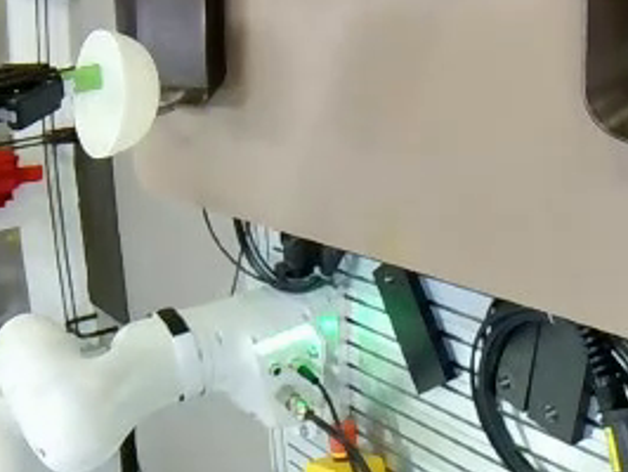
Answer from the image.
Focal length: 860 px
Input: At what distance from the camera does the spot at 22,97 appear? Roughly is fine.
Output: roughly 739 millimetres
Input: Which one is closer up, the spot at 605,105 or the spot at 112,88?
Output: the spot at 605,105
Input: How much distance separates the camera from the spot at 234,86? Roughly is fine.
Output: roughly 890 millimetres
